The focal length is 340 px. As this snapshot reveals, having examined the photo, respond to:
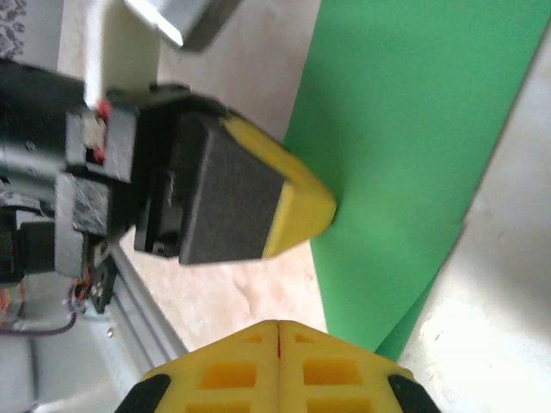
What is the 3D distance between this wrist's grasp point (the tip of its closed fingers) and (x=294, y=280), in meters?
0.089

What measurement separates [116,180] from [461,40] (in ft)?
0.428

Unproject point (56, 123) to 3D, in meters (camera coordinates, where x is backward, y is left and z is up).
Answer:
(-0.126, 0.083, 0.033)

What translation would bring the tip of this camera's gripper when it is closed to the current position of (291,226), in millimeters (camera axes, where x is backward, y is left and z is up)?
(-45, -6, 29)

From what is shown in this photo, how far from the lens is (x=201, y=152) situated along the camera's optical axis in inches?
4.98

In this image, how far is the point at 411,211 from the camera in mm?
136

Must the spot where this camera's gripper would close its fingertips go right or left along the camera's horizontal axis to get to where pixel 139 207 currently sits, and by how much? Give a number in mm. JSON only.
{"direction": "left", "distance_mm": 54}

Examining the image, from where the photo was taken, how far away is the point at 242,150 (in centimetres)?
12.3

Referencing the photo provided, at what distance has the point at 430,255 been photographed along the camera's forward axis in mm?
131

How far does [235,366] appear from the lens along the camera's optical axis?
71 millimetres

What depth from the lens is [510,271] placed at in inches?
4.43

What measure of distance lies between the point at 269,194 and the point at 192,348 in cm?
18.1

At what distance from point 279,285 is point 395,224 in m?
0.078

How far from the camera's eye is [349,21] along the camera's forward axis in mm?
154

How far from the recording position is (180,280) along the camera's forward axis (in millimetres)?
267

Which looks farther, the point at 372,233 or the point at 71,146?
the point at 372,233

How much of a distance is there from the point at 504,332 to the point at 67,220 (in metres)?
0.151

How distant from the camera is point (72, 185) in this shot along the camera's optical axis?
0.106m

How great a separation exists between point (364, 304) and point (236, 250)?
0.206 feet

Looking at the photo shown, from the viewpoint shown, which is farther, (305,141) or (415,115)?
(305,141)

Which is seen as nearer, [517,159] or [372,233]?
[517,159]

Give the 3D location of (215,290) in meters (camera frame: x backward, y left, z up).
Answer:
(-0.234, 0.041, -0.055)

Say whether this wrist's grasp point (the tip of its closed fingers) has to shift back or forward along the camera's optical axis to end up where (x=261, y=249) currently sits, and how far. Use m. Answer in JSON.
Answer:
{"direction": "forward", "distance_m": 0.045}

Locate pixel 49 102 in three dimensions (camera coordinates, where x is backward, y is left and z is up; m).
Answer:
(-0.128, 0.086, 0.041)

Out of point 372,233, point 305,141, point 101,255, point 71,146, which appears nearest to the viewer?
point 71,146

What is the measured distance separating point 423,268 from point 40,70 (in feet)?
0.580

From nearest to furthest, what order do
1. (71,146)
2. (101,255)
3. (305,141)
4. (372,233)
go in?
(71,146) < (101,255) < (372,233) < (305,141)
